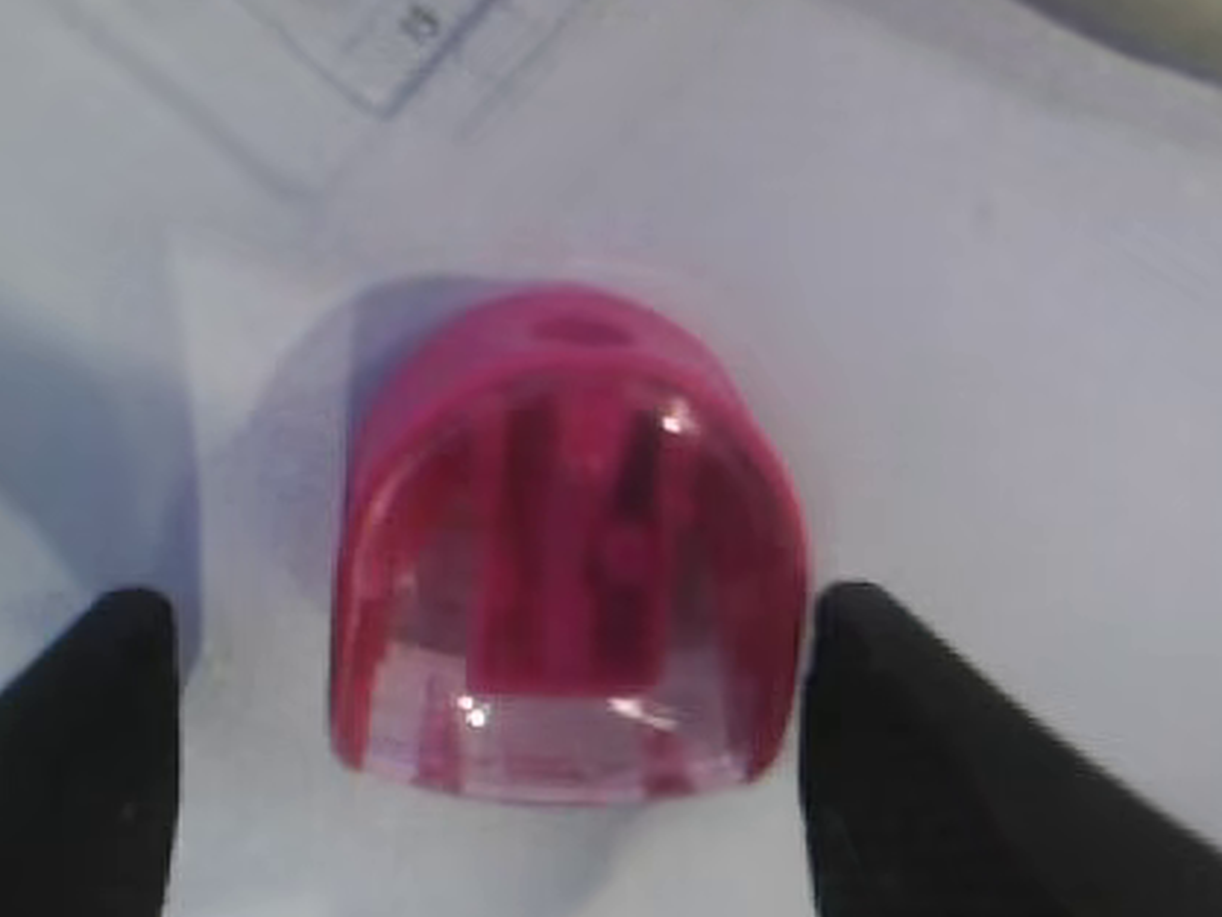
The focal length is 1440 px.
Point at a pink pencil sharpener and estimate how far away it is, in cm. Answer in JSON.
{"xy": [572, 578], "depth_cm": 10.8}
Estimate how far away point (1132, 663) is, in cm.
12.9
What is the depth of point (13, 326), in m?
0.117
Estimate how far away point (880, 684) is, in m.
0.101
